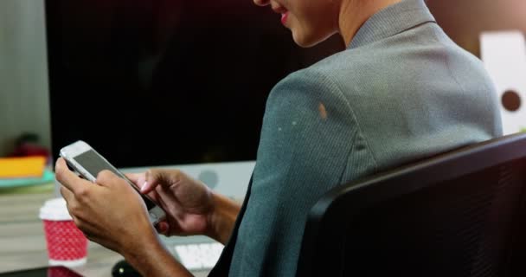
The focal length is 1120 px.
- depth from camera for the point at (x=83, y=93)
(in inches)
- Approx. 60.9 inches
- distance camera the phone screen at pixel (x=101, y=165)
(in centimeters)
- Approx. 135.1 centimeters
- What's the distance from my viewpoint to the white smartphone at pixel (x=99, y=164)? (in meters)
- Approx. 1.348 meters
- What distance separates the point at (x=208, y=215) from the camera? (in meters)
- Approx. 1.434 meters
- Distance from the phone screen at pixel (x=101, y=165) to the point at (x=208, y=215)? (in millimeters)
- Approx. 164 millimeters
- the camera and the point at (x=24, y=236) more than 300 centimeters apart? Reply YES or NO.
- NO
